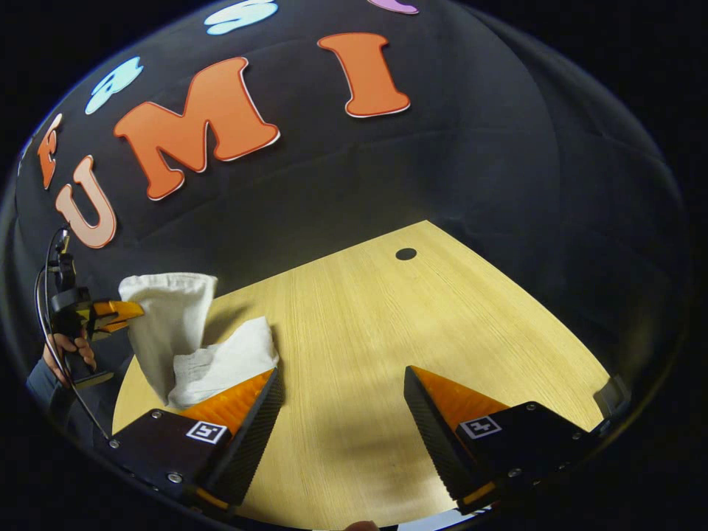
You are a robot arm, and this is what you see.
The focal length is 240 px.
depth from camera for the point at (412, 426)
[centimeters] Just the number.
23.4

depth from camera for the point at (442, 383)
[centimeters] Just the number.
11.6

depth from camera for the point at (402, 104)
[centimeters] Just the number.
42.0

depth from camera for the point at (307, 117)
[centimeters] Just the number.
40.7

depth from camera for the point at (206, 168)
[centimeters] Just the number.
41.5

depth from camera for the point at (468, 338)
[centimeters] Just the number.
32.6

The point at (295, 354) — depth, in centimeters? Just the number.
40.6

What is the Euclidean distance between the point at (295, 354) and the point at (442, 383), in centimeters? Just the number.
35.0

